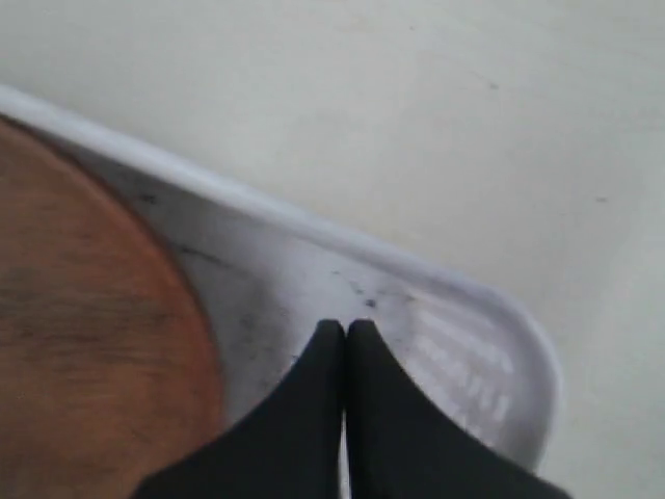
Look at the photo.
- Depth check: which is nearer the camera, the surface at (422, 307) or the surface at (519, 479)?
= surface at (519, 479)
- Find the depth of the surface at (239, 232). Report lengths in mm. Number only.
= 182
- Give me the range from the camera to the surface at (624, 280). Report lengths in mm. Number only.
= 181
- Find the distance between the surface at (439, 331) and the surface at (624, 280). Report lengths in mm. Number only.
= 67
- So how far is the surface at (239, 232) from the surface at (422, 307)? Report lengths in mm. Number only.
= 70
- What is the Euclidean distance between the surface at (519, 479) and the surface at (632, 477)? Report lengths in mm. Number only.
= 157
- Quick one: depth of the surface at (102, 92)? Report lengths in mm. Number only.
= 185
